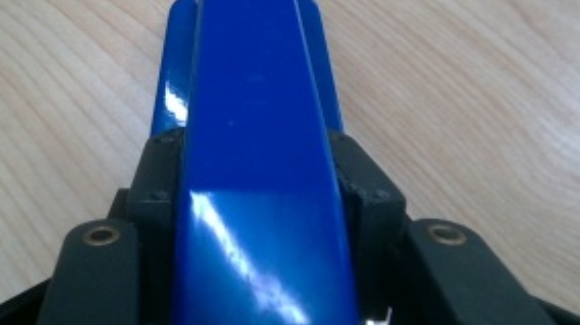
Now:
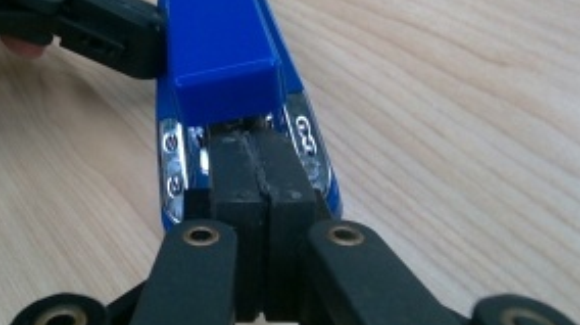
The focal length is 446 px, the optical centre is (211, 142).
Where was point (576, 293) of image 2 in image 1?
out of view
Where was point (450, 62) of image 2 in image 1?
out of view
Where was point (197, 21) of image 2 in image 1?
moved
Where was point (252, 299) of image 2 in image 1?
on the gripper
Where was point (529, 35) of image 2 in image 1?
out of view
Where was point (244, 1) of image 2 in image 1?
moved
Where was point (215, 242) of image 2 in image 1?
on the gripper
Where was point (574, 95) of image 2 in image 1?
out of view
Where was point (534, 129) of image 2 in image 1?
out of view
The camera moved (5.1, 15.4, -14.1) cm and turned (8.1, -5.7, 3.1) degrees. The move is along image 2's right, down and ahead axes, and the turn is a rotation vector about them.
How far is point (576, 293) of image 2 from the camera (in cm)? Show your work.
Same point in image 1: out of view, so can't triangulate
Depth: about 12.1 cm
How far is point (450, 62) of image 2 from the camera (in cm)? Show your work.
Same point in image 1: out of view, so can't triangulate
Depth: about 17.2 cm
